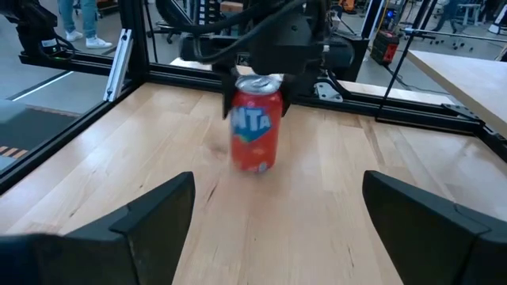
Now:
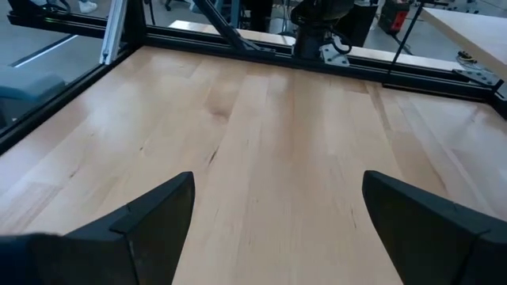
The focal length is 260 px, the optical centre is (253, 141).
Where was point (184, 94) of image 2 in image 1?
[184, 130]
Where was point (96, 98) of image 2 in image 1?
[98, 135]
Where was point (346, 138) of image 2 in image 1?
[342, 174]
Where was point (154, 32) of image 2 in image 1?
[156, 69]
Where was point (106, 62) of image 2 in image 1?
[110, 99]
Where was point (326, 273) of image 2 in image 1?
out of view
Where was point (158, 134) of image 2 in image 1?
[158, 171]
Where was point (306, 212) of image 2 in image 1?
[304, 251]
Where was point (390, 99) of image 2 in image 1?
[383, 133]
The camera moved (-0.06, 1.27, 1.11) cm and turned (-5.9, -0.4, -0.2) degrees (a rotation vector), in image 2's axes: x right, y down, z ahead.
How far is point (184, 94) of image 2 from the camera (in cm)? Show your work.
In image 1: (184, 130)
Lens distortion: small
Corrected for the turn = (184, 130) rotated by (5.9, 0.4, 0.2) degrees = (185, 103)
Disparity in y = 103 - 94 = 9 px, too small to triangulate
Depth by eye ≈ 41.3 cm
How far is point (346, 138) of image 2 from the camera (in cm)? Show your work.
In image 1: (342, 174)
Lens distortion: small
Corrected for the turn = (342, 174) rotated by (5.9, 0.4, 0.2) degrees = (343, 147)
Disparity in y = 147 - 138 = 9 px, too small to triangulate
Depth by eye ≈ 36.8 cm
